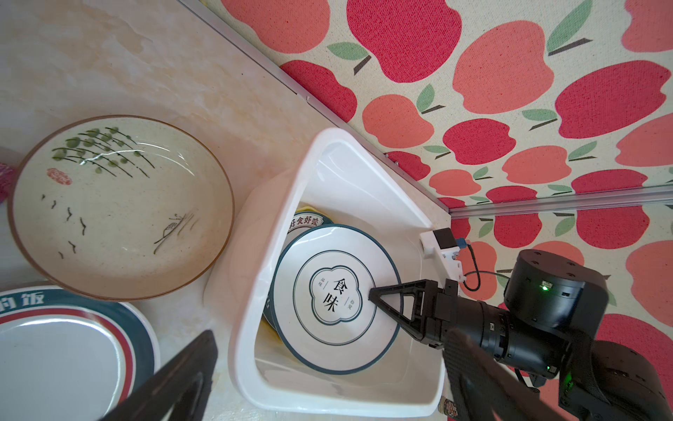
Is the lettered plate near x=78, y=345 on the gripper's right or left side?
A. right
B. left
B
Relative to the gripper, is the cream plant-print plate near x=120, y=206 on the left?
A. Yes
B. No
A
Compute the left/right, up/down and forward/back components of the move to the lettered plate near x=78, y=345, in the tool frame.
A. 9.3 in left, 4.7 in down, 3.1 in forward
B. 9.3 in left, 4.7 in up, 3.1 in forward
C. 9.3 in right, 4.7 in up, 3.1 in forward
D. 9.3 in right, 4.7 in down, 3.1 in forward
A
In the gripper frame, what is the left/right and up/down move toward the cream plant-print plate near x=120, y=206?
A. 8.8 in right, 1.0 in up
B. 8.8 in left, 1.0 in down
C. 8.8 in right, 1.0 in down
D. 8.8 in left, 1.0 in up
B
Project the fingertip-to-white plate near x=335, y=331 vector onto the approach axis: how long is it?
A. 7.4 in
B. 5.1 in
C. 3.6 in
B
